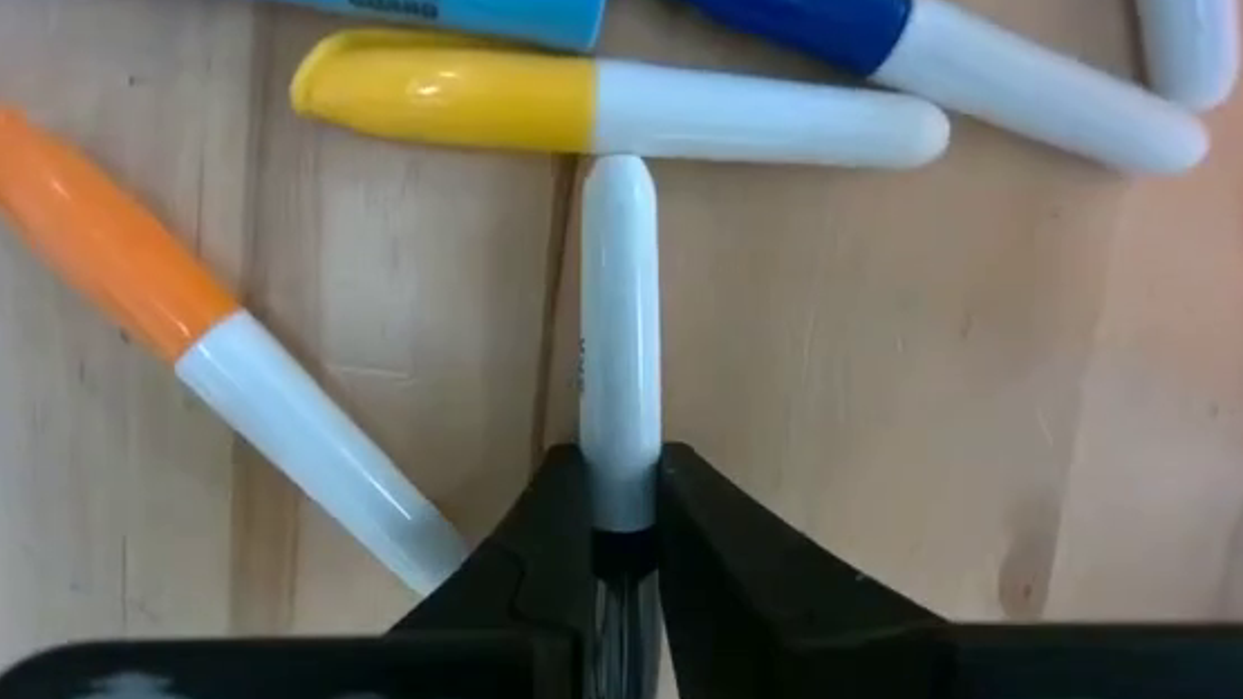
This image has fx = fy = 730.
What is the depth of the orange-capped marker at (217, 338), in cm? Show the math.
Physical span ~ 1.2 cm
Endpoints: (181, 379), (242, 310)
Apparent span = sqrt((242 - 181)**2 + (379 - 310)**2) = 92 px
Depth = focal length * physical span / apparent span = 730 * 1.2 / 92 = 9.5 cm
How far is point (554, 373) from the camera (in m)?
0.107
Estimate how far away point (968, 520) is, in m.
0.115
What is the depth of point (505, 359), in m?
0.106
